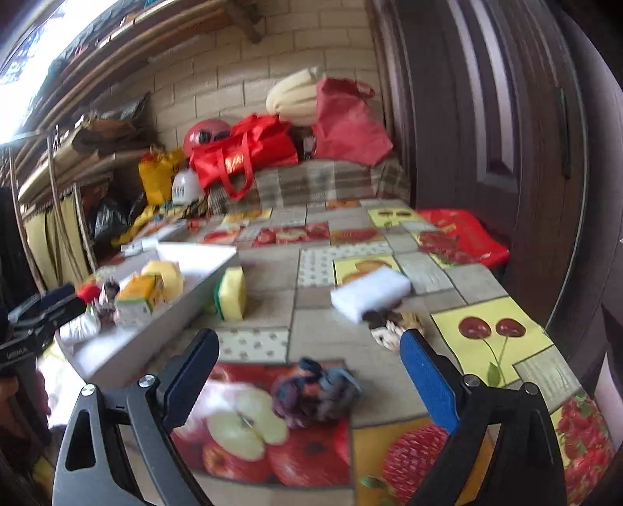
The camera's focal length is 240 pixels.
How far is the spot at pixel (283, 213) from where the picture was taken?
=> approx. 0.680 m
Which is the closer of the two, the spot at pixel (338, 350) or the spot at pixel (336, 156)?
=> the spot at pixel (338, 350)
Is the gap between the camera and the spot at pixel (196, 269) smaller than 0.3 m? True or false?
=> false
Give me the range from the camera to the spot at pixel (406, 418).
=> approx. 0.142 m
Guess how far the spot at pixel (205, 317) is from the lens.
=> approx. 0.284 m
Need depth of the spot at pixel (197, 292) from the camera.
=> approx. 0.275 m
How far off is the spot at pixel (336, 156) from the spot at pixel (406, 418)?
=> approx. 0.767 m
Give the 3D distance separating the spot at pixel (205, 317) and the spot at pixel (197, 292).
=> approx. 0.035 m
